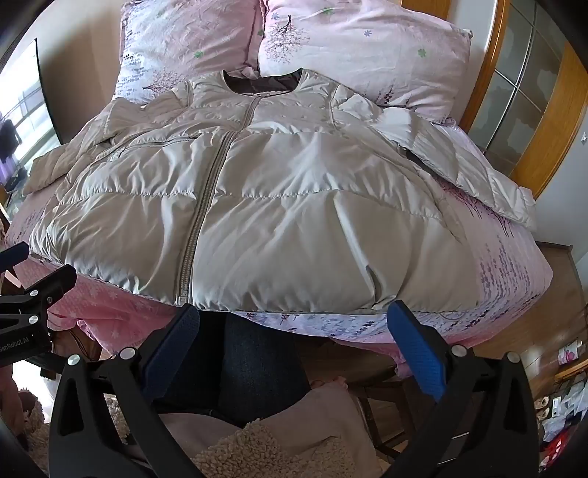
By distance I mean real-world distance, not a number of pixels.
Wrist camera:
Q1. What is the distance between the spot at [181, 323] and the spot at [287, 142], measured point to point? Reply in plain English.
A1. The spot at [181, 323] and the spot at [287, 142] sit about 211 millimetres from each other.

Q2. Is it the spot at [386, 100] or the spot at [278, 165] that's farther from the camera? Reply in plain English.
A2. As for the spot at [386, 100] and the spot at [278, 165], the farther away is the spot at [386, 100].

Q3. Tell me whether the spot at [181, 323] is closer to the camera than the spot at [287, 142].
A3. yes

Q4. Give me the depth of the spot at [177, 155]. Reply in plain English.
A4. The spot at [177, 155] appears at a camera distance of 220 millimetres.

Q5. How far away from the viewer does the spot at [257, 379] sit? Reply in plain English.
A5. The spot at [257, 379] lies at roughly 309 millimetres from the camera.

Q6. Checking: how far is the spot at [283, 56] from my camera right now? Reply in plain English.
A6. The spot at [283, 56] has a depth from the camera of 404 millimetres.

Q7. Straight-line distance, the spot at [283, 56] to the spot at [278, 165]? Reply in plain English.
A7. Going straight from the spot at [283, 56] to the spot at [278, 165] covers 401 millimetres.

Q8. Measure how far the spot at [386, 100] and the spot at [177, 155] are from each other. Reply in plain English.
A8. Measured point to point, the spot at [386, 100] and the spot at [177, 155] are 490 millimetres apart.

